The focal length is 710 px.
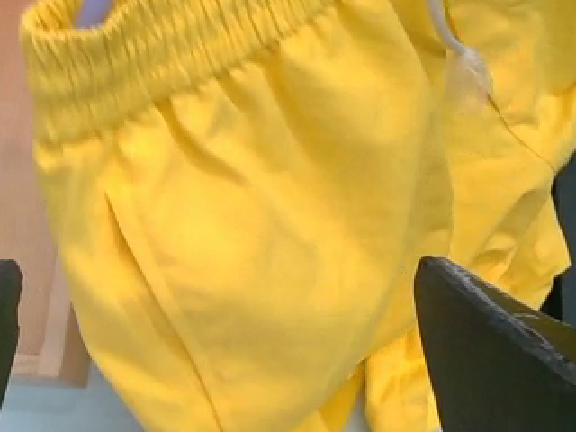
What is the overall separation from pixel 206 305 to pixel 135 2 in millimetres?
127

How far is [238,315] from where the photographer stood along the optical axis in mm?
309

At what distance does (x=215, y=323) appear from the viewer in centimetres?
30.5

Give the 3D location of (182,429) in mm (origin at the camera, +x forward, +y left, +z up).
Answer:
(322, 49, -98)

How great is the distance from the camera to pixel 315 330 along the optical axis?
0.335m

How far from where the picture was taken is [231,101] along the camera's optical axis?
30.0 centimetres

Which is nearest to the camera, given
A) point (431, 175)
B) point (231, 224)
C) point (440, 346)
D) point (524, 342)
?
point (524, 342)

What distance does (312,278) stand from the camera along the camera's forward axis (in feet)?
1.088

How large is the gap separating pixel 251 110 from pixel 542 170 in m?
0.193

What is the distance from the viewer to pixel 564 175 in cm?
50.6

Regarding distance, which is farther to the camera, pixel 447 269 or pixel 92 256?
pixel 92 256

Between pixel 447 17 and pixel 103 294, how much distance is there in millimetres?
208

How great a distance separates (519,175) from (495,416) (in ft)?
1.032

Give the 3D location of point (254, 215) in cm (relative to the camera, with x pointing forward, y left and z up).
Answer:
(31.0, 1.5, 0.1)

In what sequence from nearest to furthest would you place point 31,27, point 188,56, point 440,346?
point 440,346, point 31,27, point 188,56

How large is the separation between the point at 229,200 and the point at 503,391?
0.208m

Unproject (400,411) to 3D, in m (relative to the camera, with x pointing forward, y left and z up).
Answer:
(0.430, -0.066, -0.116)

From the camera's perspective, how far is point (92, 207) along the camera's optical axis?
0.281 meters

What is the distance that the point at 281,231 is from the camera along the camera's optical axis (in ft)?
1.047

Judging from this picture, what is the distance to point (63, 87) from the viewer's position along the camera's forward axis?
0.833ft

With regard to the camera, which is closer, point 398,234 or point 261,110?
point 261,110

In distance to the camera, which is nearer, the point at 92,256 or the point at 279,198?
the point at 92,256
